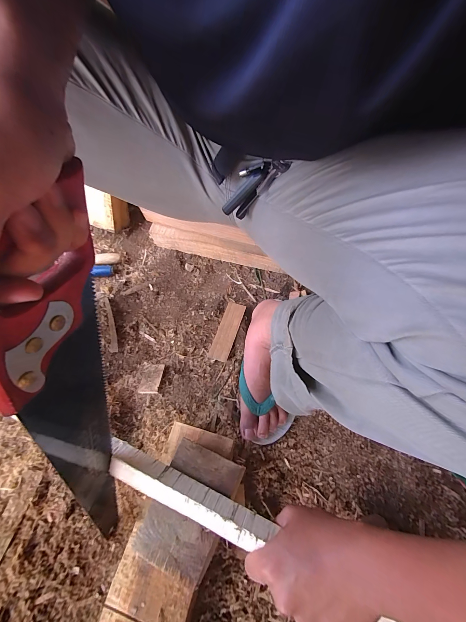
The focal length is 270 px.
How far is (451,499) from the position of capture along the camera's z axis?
40.3 centimetres

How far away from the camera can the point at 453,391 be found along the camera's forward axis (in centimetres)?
11.8

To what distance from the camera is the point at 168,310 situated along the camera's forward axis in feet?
1.935

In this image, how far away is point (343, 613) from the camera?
217mm

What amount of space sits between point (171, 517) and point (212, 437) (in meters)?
0.113

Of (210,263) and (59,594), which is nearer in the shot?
(59,594)

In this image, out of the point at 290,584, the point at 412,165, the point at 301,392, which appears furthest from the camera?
the point at 301,392

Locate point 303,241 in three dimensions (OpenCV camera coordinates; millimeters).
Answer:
(61, -61, 234)

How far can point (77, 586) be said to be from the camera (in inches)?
13.85

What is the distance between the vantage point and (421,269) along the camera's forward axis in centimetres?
13.0

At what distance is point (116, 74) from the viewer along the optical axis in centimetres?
28.4

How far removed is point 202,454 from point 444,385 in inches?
11.33

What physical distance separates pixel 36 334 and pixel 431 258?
227 mm

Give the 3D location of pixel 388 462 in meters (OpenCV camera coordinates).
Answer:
(0.250, 0.243, 0.429)

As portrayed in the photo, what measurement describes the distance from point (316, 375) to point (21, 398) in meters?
0.256

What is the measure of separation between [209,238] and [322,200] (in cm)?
37.1

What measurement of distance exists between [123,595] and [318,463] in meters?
0.305

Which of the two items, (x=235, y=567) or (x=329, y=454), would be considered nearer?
(x=235, y=567)

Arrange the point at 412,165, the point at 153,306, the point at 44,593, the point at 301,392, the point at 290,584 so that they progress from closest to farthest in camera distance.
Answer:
the point at 412,165 → the point at 290,584 → the point at 301,392 → the point at 44,593 → the point at 153,306

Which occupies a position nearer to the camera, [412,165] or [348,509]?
[412,165]

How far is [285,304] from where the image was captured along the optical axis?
37.9 centimetres

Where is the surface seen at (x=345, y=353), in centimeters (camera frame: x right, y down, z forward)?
(7.8, 3.0, 18.6)

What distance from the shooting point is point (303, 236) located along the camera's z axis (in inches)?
9.21
